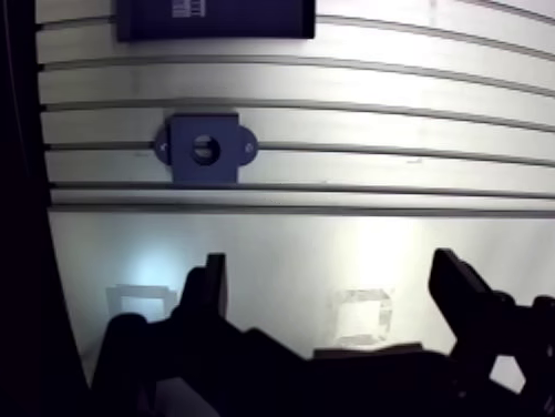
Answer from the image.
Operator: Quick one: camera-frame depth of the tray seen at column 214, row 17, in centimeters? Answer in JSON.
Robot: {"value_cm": 42.4}
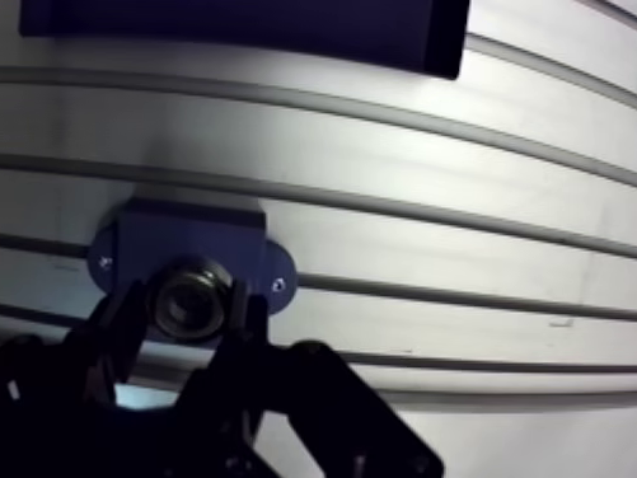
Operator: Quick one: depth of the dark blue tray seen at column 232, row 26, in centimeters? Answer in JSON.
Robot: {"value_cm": 21.8}
